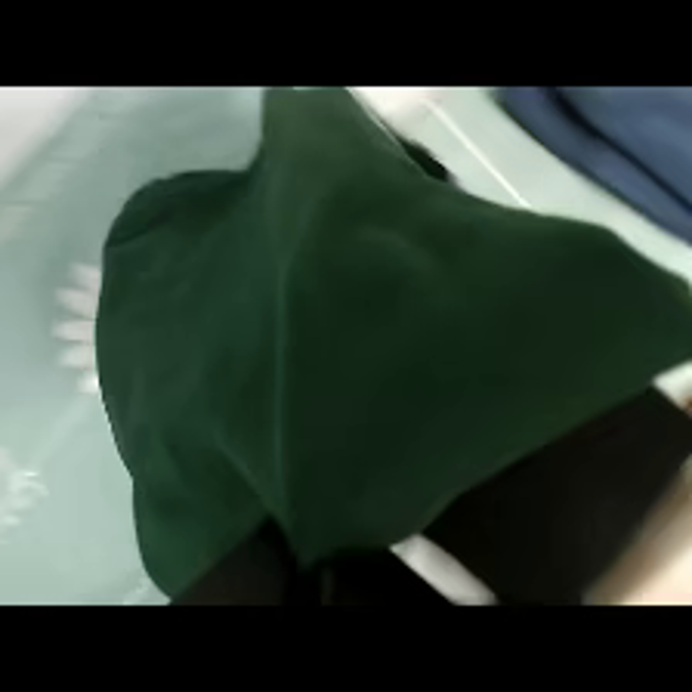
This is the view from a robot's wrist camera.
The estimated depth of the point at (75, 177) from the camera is 45cm.
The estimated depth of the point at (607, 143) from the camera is 46cm.
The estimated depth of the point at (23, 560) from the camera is 50cm.
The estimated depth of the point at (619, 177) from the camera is 46cm.
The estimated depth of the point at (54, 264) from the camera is 46cm.
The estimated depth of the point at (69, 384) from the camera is 48cm.
